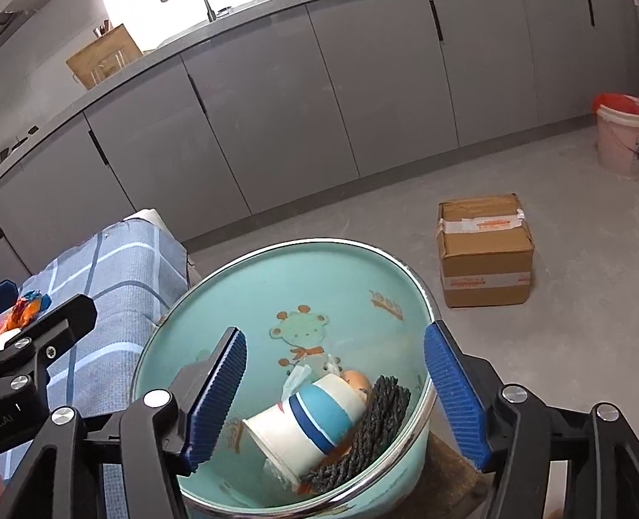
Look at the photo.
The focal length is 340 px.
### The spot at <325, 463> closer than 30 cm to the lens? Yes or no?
yes

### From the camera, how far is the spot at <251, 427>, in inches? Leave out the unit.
9.8

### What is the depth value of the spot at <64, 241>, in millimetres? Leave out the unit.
1232

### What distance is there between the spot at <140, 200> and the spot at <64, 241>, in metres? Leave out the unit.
0.480

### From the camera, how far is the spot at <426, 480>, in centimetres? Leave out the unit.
28.5

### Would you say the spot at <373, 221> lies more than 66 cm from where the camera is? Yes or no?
yes

